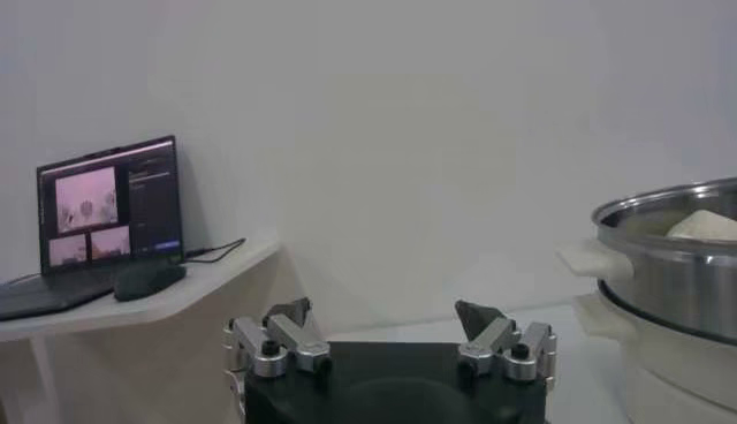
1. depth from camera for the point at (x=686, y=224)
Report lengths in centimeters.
41.9
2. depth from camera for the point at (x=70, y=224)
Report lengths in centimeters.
84.4
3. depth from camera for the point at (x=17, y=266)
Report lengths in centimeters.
94.7
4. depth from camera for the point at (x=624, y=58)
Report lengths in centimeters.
64.3
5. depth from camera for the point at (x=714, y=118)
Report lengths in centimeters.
62.2
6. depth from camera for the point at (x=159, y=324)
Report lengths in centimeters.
88.8
